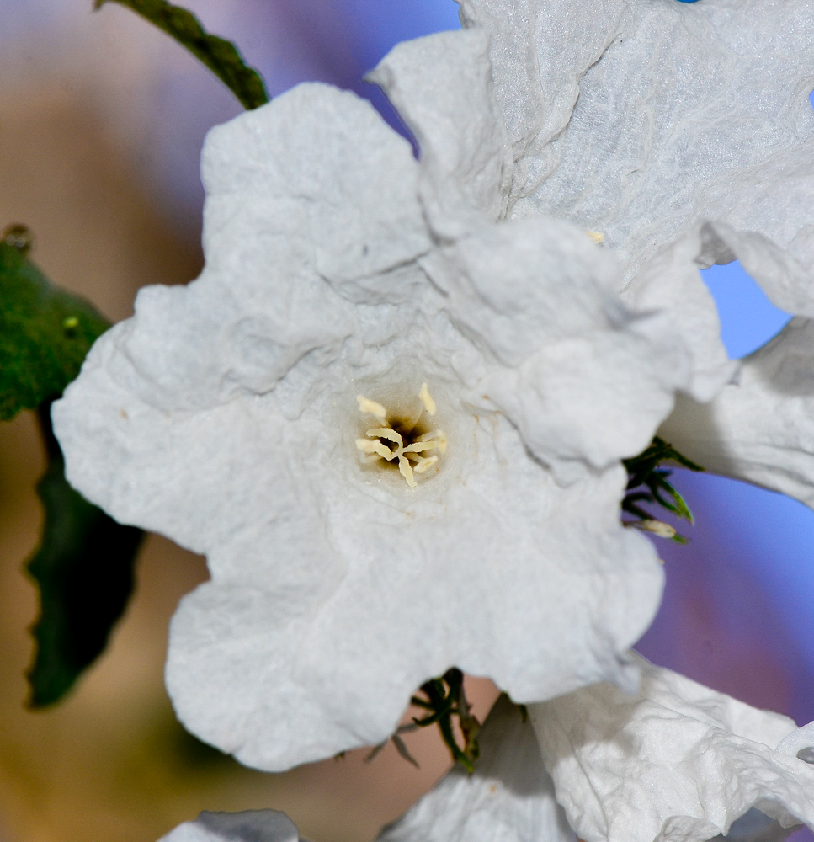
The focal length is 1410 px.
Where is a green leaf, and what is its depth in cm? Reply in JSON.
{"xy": [75, 580], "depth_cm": 11.3}
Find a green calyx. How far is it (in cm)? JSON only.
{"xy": [656, 488], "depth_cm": 9.7}
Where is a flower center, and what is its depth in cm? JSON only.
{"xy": [402, 438], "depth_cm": 9.6}
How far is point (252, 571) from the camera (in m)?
0.082
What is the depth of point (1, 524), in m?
0.147
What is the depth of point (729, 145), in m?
0.095
